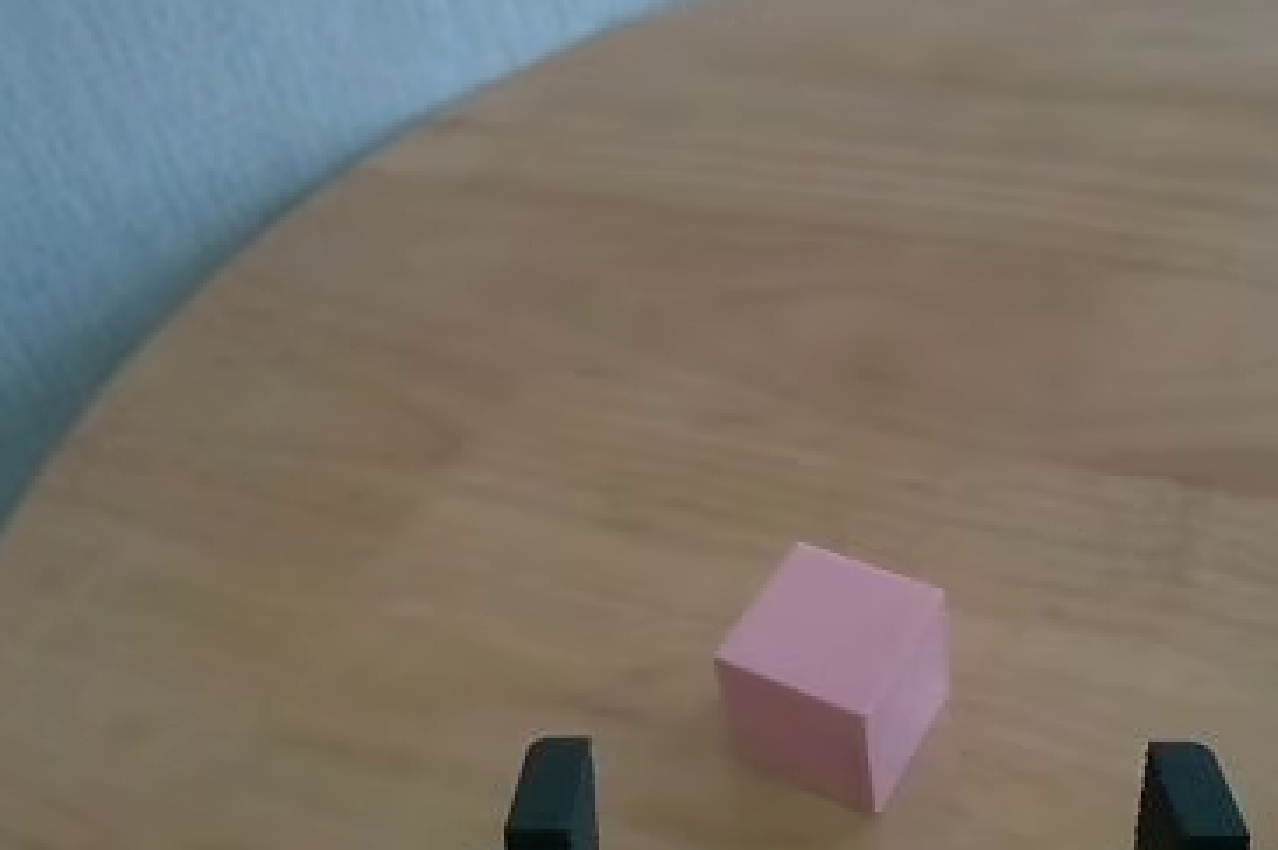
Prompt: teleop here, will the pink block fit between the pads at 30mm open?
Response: Nope.

